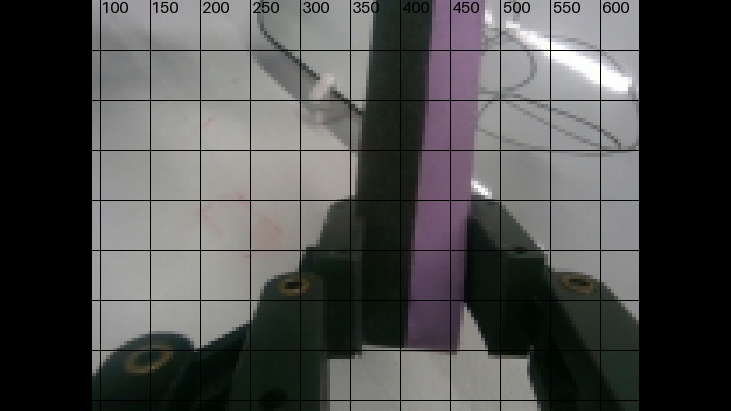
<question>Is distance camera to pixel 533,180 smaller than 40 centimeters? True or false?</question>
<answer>true</answer>
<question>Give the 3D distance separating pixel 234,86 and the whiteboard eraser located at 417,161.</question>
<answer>25.0 centimeters</answer>
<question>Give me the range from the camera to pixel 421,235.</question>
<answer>8.9 centimeters</answer>
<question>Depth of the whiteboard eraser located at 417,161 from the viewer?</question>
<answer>8.8 centimeters</answer>
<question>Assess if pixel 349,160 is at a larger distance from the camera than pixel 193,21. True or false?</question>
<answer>false</answer>
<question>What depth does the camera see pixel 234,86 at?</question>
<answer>29.4 centimeters</answer>
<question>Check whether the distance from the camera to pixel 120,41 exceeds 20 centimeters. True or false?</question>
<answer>true</answer>
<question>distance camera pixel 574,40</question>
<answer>17.1 centimeters</answer>
